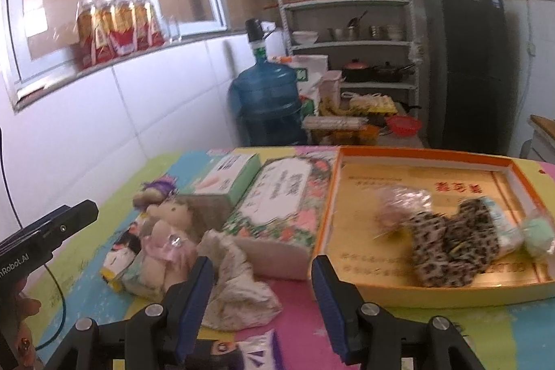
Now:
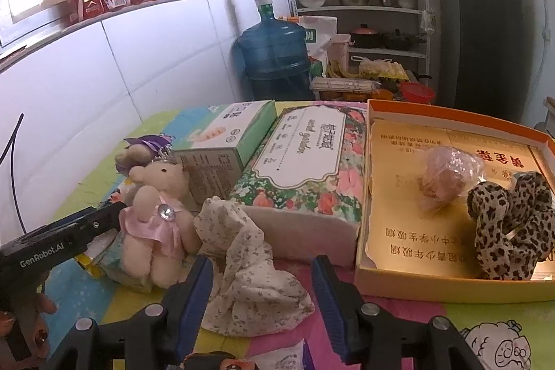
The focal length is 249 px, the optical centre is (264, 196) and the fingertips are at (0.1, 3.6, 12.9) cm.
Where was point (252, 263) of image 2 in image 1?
[237, 275]
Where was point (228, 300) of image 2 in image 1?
[220, 303]
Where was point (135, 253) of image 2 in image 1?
[153, 270]
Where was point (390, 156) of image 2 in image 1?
[352, 195]
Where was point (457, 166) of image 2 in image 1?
[400, 201]
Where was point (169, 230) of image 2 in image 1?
[178, 253]
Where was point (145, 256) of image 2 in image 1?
[161, 272]
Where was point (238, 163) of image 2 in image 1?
[228, 205]
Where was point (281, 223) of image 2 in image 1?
[257, 249]
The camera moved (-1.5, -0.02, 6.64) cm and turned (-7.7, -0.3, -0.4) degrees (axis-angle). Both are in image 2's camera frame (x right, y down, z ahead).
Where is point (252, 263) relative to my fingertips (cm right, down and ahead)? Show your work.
Same point in image 1: (237, 275)
Lens distortion: too large to triangulate
Depth by eye ≈ 13.3 cm
Right of the camera = (x - centre x) · depth / focal length = (252 - 264) · 13.3 / 249 = -0.6 cm
Down from the camera = (y - centre y) · depth / focal length = (263 - 196) · 13.3 / 249 = 3.6 cm
Offset = (right, down, depth) - fingertips = (-0.6, 3.6, 13.3) - (0.1, 3.6, 12.9) = (-0.7, 0.0, 0.4) cm
If I closed now, would that point be between the fingertips? yes
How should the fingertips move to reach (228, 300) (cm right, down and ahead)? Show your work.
Same point in image 1: (220, 303)
Lens distortion: too large to triangulate
Depth by eye ≈ 14.6 cm
Right of the camera ≈ -2.3 cm
Down from the camera ≈ 6.5 cm
Offset = (right, down, depth) - fingertips = (-2.3, 6.5, 14.6) - (0.1, 3.6, 12.9) = (-2.4, 2.9, 1.7) cm
If I closed now, would that point be between the fingertips? no
